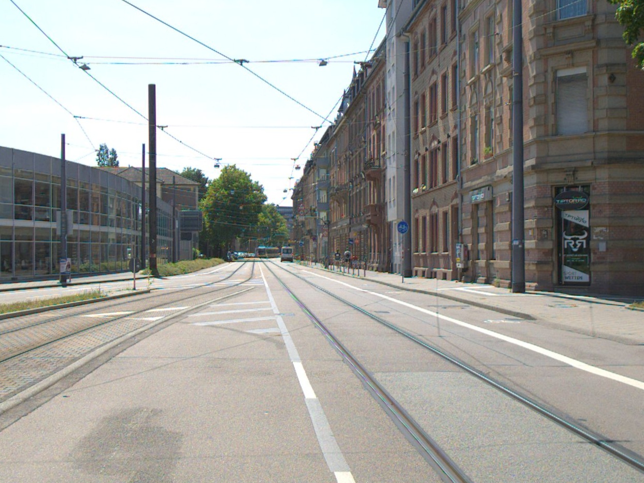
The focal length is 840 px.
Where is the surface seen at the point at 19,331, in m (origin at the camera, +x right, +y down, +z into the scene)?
(-6.00, 1.71, 16.37)

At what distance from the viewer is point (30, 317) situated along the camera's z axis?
66.0 feet

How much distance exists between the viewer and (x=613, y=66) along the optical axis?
26783mm

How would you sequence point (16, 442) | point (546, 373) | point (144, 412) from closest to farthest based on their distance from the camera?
point (16, 442), point (144, 412), point (546, 373)

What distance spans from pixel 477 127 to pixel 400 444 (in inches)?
1194

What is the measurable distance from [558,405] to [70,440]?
4.84 m

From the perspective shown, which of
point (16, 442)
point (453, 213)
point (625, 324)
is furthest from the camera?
point (453, 213)

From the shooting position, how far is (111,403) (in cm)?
851

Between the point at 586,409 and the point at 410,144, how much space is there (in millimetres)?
43662

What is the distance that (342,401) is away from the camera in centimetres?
882

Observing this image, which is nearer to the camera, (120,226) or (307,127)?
(307,127)

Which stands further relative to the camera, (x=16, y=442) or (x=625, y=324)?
(x=625, y=324)

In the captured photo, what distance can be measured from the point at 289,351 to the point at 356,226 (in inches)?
2583

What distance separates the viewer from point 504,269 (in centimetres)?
3190

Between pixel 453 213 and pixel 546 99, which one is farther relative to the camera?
pixel 453 213

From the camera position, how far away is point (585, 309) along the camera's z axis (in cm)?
2153

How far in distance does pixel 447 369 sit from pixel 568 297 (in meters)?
15.1

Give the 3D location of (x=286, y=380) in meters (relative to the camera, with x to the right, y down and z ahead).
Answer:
(-0.43, 1.59, 10.05)

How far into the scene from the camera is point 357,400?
8.72m

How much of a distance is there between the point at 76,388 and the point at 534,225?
2153 cm

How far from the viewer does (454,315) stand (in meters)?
21.0

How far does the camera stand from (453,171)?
4058cm

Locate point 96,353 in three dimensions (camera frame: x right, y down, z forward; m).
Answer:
(-3.30, 1.57, 12.13)
